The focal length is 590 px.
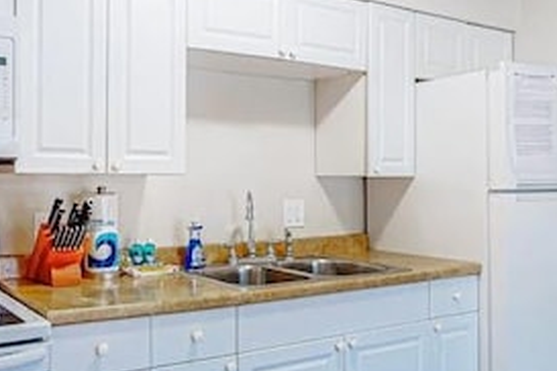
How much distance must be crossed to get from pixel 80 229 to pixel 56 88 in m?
0.50

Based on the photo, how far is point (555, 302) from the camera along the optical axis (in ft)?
9.00

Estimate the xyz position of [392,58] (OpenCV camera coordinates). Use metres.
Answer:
(0.49, -0.57, 2.78)

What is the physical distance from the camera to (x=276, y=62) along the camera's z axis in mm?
2438

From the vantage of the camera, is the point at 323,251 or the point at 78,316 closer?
the point at 78,316

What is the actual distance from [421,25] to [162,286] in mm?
1772

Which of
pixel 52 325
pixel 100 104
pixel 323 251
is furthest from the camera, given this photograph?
pixel 323 251

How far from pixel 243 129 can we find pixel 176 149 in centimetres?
65

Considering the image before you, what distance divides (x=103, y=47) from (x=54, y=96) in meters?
0.24

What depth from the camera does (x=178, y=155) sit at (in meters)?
2.09

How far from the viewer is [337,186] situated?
3.04m

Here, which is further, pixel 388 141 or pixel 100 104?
pixel 388 141

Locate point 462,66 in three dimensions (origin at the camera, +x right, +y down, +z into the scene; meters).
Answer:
(0.86, -0.58, 3.08)

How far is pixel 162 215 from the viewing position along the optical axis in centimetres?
239

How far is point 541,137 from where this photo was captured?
267cm

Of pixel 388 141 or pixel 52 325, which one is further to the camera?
pixel 388 141

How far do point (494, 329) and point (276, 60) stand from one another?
4.65 ft

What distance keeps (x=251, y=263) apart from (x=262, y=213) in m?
0.29

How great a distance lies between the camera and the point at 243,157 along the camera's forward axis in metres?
2.69

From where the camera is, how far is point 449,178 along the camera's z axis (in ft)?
9.02

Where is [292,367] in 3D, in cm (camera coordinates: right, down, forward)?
(3, 61, 201)

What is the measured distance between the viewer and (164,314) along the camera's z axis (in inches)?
66.7

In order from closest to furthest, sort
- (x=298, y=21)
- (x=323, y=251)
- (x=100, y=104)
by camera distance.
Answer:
1. (x=100, y=104)
2. (x=298, y=21)
3. (x=323, y=251)
